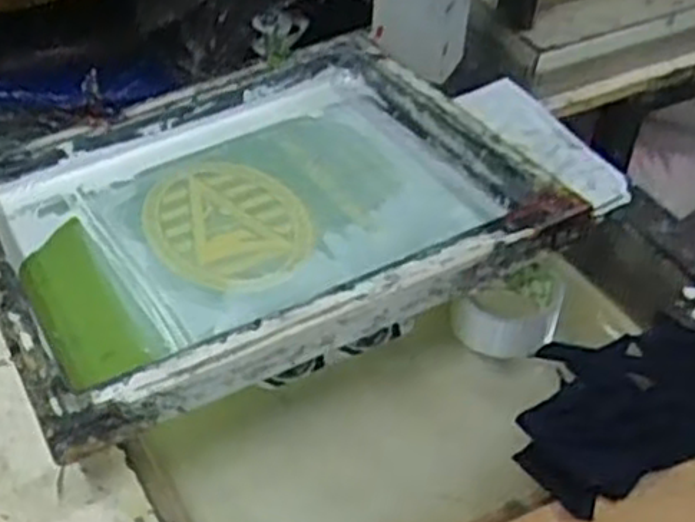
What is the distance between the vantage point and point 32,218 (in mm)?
914

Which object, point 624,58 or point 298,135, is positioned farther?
point 624,58

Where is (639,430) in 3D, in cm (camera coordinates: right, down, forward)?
(22.5, 13.4, 76.1)

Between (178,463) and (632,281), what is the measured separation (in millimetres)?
444

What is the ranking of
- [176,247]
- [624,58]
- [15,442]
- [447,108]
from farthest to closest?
[624,58], [447,108], [176,247], [15,442]

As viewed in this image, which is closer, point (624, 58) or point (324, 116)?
point (324, 116)

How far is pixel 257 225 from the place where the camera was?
894 mm

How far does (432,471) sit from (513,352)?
12.7 centimetres

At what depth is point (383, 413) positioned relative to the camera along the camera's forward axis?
829 mm

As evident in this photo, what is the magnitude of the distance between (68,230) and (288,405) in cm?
28.6

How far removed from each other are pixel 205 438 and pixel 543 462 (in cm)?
27.7

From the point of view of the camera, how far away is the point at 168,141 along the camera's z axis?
984mm

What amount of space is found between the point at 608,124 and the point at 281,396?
25.38 inches

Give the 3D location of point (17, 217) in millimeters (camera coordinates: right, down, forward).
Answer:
(-330, -45, 916)

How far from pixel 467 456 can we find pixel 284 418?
160 mm

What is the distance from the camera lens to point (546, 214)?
32.35 inches

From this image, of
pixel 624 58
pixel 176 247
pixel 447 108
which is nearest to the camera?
pixel 176 247

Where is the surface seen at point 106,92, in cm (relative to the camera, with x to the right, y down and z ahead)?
(-33.7, -23.5, 130.2)

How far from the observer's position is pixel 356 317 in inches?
30.02

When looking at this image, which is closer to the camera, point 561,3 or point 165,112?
point 165,112

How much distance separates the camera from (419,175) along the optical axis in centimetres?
93.4

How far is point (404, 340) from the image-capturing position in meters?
0.863

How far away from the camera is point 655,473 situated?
0.748 m
